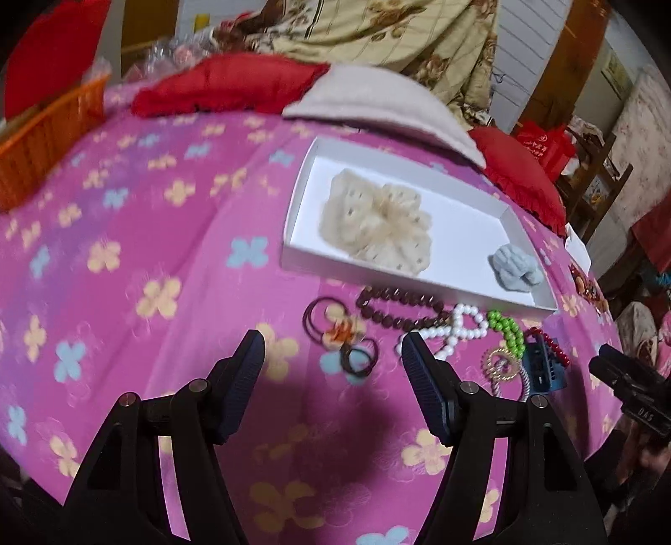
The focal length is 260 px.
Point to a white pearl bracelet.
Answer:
(455, 329)

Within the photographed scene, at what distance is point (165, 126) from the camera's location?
322mm

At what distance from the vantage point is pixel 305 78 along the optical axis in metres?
0.40

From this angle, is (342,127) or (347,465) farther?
(342,127)

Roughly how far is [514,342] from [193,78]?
0.67 metres

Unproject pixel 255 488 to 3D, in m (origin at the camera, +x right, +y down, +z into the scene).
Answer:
(-0.046, 0.130, 0.111)

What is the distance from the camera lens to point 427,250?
22.6cm

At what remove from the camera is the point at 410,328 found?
0.656 ft

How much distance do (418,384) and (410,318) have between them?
0.12 meters

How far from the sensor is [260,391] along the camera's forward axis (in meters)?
0.15

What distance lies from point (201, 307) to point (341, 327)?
10.5 cm

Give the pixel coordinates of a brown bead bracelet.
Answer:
(399,308)

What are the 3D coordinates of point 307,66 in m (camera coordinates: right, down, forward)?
(-0.052, -0.440, 0.417)

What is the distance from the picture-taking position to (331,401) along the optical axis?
6.22 inches

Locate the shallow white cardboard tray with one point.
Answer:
[294, 218]

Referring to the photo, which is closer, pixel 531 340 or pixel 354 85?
pixel 531 340

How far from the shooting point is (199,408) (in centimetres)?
6.3

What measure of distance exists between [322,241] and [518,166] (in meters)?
0.57

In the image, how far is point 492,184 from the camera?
476 millimetres

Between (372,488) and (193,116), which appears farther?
(193,116)

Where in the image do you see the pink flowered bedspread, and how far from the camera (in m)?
(139, 252), 0.183 m
